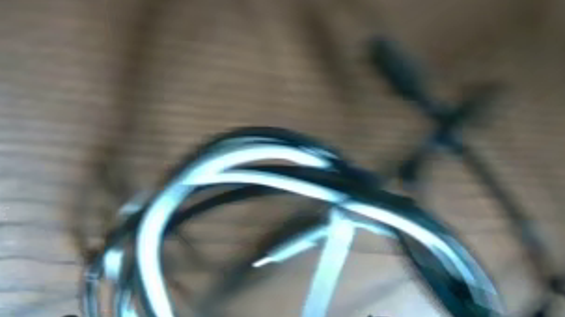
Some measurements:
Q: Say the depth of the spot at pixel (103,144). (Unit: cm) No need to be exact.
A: 20 cm
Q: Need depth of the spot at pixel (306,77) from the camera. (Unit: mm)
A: 241 mm
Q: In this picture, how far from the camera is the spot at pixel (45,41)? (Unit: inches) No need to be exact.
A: 7 in
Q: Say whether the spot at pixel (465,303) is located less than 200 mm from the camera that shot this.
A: Yes
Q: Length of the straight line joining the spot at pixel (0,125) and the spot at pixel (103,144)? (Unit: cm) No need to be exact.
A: 3 cm
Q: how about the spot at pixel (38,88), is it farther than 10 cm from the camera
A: Yes
